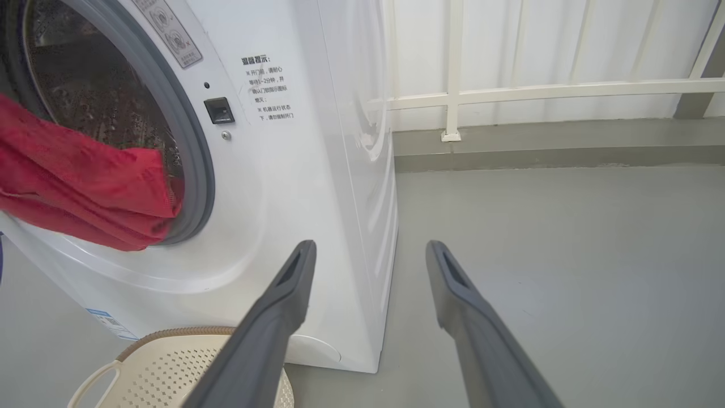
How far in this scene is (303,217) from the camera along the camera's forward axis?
0.259 m

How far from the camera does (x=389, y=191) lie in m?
0.531

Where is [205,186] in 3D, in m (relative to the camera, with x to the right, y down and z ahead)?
(-0.162, -0.017, 0.285)

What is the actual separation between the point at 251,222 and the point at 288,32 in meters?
0.192

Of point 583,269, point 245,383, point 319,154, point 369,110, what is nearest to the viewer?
point 245,383

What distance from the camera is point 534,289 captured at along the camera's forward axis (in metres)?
0.530

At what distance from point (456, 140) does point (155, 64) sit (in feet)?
2.820

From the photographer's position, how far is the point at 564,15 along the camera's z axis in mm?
729

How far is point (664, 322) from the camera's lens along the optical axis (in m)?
0.435

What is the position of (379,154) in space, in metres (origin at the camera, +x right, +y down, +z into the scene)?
(0.027, -0.072, 0.420)

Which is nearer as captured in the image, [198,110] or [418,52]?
[198,110]

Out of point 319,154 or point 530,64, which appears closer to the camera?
point 319,154

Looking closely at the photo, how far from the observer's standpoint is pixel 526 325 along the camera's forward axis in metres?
0.476

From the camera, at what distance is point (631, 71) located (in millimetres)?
773

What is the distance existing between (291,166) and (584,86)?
3.200 ft

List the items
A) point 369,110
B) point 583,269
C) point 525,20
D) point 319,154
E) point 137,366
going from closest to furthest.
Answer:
point 319,154 < point 369,110 < point 137,366 < point 583,269 < point 525,20

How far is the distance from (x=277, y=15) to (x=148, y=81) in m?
0.139

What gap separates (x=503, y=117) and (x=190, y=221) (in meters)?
0.993

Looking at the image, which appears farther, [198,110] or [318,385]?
[318,385]

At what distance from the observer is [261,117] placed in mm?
208

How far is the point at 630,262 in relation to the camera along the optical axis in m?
0.542

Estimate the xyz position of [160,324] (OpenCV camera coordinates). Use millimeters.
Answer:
(-348, 213, 466)

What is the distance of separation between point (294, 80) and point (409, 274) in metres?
0.496
